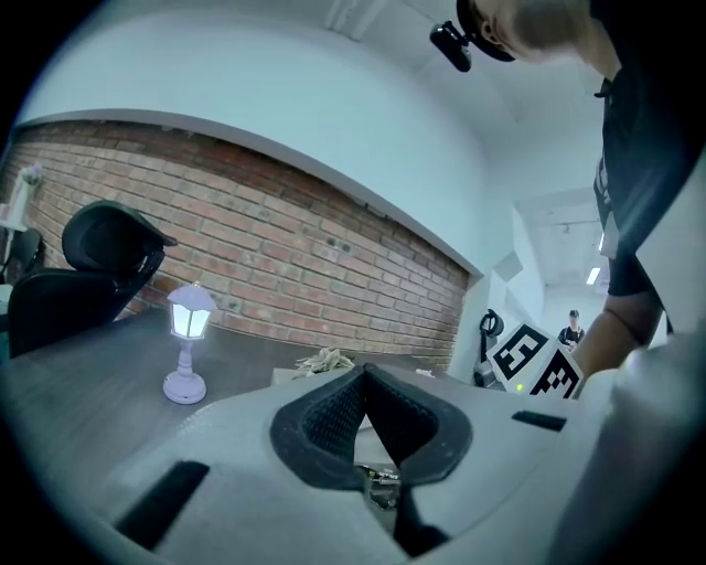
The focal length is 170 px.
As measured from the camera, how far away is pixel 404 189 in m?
0.684

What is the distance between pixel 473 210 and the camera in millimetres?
1003

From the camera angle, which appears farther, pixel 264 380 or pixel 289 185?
pixel 289 185

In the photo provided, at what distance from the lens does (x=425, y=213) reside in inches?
29.49

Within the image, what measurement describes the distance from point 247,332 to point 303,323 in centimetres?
21.3

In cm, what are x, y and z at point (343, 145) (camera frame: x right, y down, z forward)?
(-5.4, -54.0, 54.0)

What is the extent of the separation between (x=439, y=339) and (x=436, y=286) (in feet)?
1.204

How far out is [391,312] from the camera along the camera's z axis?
824 millimetres

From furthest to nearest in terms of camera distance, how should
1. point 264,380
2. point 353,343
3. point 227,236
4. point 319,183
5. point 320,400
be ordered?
point 353,343 → point 319,183 → point 227,236 → point 264,380 → point 320,400

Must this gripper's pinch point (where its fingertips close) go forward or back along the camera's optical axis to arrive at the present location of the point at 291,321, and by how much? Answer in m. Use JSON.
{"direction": "forward", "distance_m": 0.493}

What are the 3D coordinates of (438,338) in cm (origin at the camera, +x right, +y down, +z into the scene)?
(54.2, 36.8, 102.2)

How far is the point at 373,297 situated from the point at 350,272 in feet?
0.546

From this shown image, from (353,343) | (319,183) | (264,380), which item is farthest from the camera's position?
(353,343)

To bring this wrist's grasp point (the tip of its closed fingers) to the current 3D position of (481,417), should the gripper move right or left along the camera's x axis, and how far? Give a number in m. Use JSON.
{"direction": "right", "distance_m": 0.039}

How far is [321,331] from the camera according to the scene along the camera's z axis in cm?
65.8

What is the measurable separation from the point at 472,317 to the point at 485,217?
31.83 inches

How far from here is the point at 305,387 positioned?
75mm

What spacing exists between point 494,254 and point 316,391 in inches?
56.51

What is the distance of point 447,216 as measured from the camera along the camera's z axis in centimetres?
83.9

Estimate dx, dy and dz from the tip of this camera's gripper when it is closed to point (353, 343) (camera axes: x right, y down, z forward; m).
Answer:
(-0.025, 0.221, 0.618)

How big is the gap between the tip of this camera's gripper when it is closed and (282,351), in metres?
0.500

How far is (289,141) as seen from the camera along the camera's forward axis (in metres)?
0.447

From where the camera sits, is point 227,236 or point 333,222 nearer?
point 227,236

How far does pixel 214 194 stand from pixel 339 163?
473 millimetres

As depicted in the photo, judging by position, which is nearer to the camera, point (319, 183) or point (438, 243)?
point (319, 183)

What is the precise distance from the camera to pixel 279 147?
451mm

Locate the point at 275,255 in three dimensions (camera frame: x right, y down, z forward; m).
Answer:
(-0.301, -0.102, 0.571)
